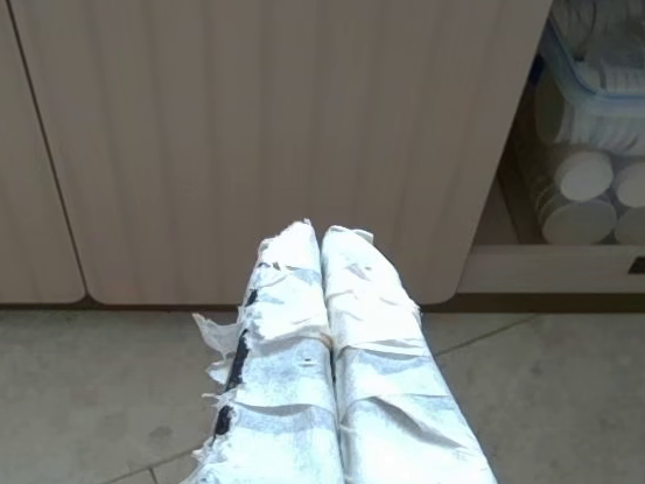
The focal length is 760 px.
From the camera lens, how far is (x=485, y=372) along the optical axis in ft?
2.989

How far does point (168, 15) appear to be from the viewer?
0.604m

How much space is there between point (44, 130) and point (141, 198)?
117 mm

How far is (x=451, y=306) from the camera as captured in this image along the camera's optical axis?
96.7 cm

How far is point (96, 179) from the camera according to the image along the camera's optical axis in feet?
2.385

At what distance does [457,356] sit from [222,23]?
0.501 m

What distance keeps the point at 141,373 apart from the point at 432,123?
0.437 meters

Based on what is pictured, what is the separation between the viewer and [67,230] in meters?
0.778

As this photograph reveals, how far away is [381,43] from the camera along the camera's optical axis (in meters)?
0.640

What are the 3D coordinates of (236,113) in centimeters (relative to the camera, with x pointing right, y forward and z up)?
(-7.7, 68.2, 11.3)

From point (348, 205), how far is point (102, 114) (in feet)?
0.844

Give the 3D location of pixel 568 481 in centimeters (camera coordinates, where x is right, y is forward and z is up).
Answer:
(26.3, 82.0, -25.7)

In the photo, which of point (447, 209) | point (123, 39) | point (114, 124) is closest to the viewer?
point (123, 39)

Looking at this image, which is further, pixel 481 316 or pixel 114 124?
pixel 481 316

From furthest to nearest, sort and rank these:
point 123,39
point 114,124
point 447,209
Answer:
point 447,209
point 114,124
point 123,39

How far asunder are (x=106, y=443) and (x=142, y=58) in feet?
1.379

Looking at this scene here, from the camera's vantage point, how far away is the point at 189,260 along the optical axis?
82.6 cm

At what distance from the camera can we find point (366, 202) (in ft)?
2.552

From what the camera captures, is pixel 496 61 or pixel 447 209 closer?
pixel 496 61

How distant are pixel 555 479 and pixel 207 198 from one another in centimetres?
47.6

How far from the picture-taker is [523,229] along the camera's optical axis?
0.938 metres

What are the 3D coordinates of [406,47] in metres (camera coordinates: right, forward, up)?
(0.067, 0.644, 0.158)

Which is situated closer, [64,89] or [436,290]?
[64,89]
